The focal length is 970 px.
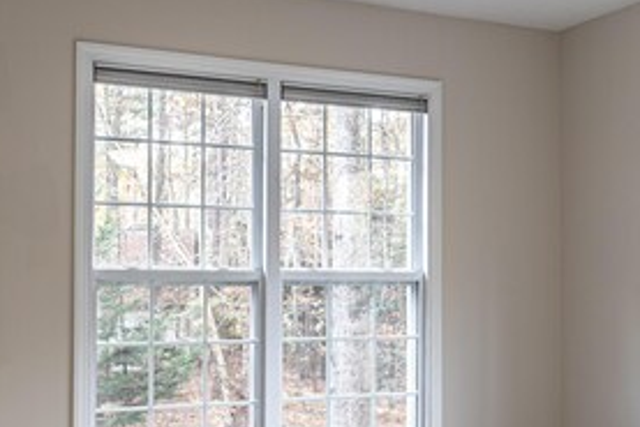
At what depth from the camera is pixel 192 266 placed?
437 cm

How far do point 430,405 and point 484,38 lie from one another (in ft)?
6.24

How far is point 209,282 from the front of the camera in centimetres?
436

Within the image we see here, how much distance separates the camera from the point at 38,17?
4.09 meters

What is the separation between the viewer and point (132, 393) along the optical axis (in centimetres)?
422

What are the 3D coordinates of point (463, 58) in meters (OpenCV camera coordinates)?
(0.74, -0.79, 4.99)

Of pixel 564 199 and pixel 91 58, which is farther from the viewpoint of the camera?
pixel 564 199

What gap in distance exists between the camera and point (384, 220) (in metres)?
4.84

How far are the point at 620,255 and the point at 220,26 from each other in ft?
7.24

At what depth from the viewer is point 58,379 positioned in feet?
13.2

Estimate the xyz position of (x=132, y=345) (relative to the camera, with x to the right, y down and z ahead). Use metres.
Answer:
(-0.81, 0.57, 4.22)

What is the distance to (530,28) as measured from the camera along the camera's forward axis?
203 inches

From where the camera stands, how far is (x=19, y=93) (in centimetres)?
403

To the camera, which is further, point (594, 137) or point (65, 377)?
point (594, 137)

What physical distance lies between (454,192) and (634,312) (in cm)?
106

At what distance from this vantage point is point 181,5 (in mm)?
4358

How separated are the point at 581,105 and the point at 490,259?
938mm

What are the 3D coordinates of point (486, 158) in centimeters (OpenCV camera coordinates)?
(86, -28, 501)

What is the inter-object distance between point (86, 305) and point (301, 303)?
1.02m

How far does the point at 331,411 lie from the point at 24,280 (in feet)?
5.13
